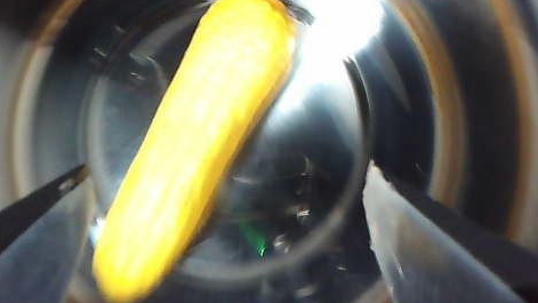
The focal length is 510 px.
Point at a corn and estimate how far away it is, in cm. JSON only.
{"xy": [232, 73], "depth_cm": 19.4}
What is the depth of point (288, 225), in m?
0.217
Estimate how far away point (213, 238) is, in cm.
21.5
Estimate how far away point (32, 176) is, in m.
0.213
